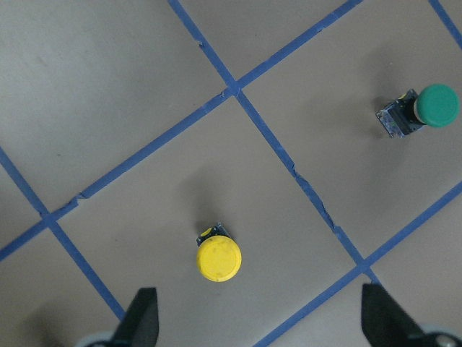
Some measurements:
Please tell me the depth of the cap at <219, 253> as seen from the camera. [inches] Roughly 11.1 inches.
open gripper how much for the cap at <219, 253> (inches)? 1.5 inches wide.
